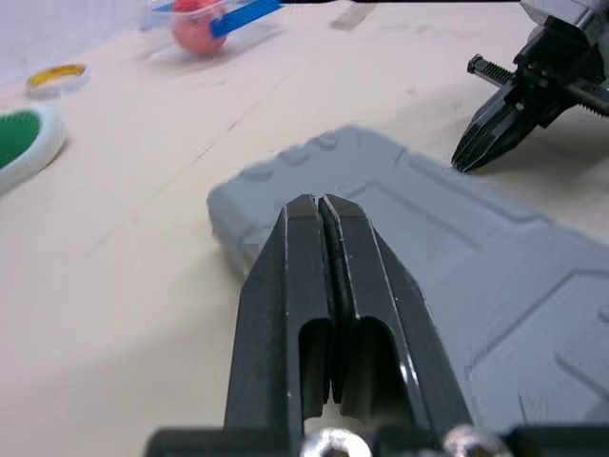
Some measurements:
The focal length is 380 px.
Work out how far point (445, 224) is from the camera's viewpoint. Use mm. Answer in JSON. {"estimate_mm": 162}
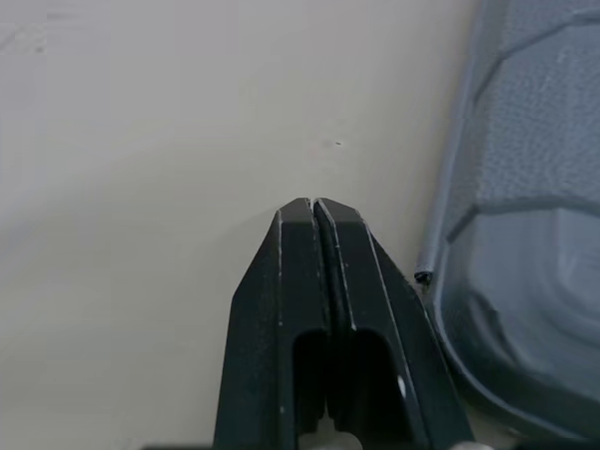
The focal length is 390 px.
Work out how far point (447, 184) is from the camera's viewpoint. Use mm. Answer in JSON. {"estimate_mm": 90}
